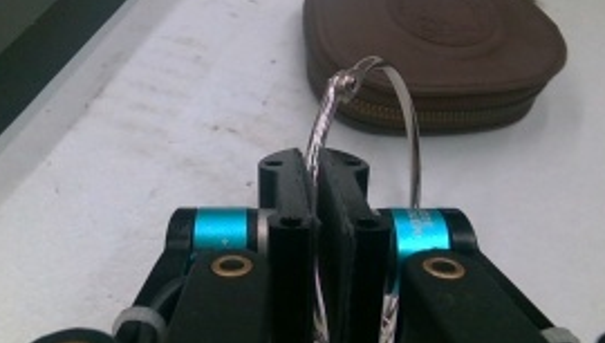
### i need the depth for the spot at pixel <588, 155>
About 21.8 centimetres.

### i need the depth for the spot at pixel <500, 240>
About 19.0 centimetres.

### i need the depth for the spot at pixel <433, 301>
About 6.7 centimetres.

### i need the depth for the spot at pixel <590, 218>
About 20.0 centimetres.

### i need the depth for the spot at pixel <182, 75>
About 22.0 centimetres.

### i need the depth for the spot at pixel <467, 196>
About 20.0 centimetres.

